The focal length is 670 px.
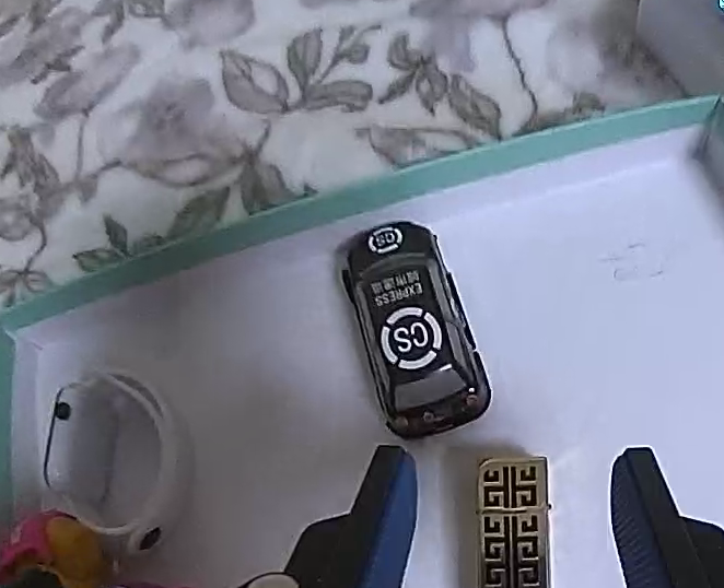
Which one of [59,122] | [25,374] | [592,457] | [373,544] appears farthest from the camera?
[59,122]

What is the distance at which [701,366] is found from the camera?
19.3 cm

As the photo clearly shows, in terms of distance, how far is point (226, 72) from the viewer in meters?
0.308

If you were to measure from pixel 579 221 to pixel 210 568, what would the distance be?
17.4cm

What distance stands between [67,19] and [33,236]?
171 mm

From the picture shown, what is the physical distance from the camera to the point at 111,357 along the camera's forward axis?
253 mm

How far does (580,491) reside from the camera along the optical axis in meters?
0.188

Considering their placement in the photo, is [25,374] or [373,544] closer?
[373,544]

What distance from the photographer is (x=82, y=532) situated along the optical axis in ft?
0.635

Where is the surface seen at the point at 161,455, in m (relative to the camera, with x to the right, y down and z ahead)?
(-0.074, 0.057, 0.231)

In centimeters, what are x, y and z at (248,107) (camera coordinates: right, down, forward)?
(-5.3, -8.2, 29.3)

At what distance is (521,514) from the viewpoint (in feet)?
0.574

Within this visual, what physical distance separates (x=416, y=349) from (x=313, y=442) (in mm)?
53

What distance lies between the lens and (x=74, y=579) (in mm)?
186

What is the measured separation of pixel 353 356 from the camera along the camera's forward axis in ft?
0.744

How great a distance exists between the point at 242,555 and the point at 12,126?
0.910 feet

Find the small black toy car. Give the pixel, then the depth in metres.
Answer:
(411, 342), 0.192 metres

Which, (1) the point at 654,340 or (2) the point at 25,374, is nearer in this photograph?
(1) the point at 654,340
